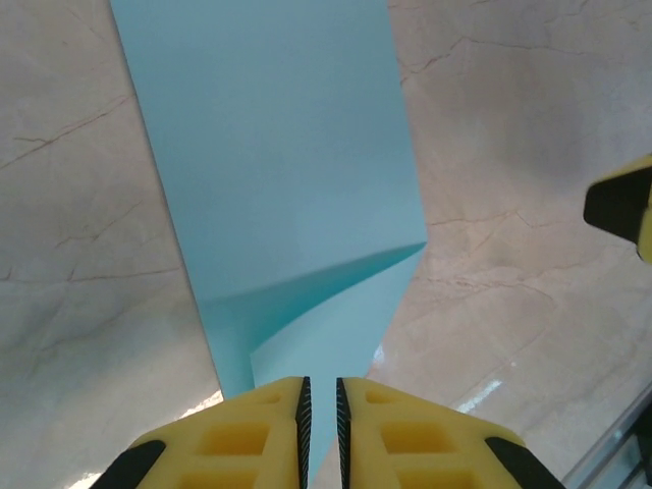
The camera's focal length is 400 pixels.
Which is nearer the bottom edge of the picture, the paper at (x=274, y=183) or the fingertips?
The fingertips are closer to the bottom edge than the paper at (x=274, y=183).
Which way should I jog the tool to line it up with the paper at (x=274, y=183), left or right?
The paper? left.
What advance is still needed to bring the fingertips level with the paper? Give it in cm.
7.0 cm forward.
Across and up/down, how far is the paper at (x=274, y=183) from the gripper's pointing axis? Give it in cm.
The gripper should go 1.7 cm left and 2.9 cm up.
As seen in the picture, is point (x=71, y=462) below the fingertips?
Yes.
